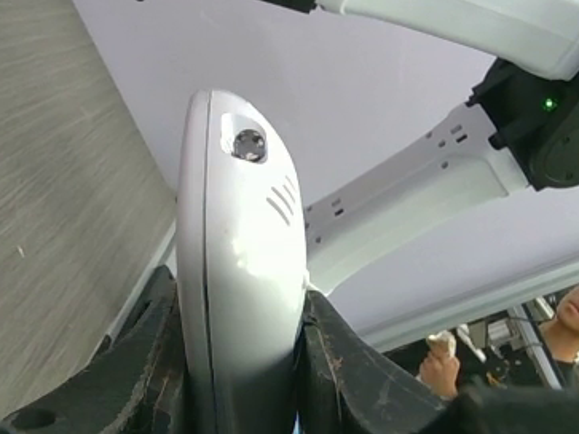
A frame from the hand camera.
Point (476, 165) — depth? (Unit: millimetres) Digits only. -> 437
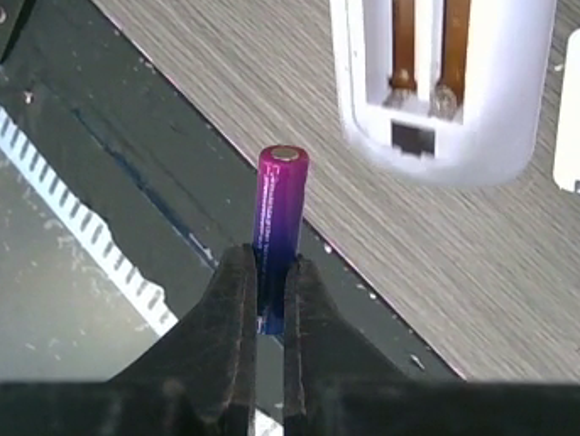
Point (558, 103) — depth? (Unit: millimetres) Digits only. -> 250
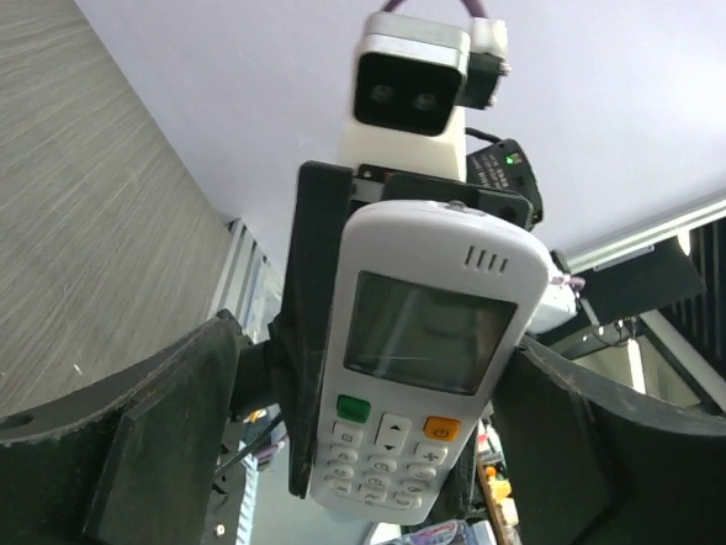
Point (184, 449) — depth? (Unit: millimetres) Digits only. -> 102
